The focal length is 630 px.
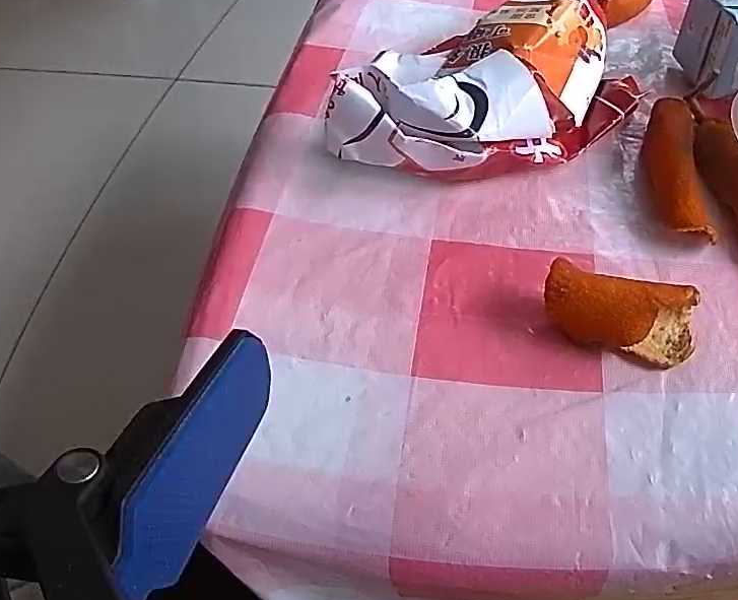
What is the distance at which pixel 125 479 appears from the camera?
79mm

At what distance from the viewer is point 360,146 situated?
0.212 m

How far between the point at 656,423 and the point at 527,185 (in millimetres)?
103

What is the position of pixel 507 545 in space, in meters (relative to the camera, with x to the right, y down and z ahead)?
(0.032, 0.065, 0.151)

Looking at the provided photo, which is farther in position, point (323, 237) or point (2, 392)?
point (2, 392)

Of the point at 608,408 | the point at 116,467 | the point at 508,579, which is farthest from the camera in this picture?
the point at 608,408

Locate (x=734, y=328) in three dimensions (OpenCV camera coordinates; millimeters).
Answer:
(118, 14, 181)

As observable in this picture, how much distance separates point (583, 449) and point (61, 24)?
53.96 inches

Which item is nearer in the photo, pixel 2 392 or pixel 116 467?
pixel 116 467

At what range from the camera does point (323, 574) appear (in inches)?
6.47

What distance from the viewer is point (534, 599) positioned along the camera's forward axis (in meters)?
0.155

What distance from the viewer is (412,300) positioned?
0.198m

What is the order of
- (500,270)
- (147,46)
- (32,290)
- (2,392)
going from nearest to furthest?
(500,270) → (2,392) → (32,290) → (147,46)

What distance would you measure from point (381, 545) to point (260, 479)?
0.036 metres

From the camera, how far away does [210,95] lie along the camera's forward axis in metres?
0.969

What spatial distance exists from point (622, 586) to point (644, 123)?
193mm

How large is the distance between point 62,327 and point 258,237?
2.046ft

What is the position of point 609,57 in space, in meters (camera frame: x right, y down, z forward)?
(0.117, -0.118, 0.275)

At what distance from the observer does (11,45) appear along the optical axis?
1119 mm

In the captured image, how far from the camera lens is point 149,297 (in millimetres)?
745

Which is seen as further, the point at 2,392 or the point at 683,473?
the point at 2,392

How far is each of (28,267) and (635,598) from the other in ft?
2.751

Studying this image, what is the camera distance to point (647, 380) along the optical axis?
0.571ft
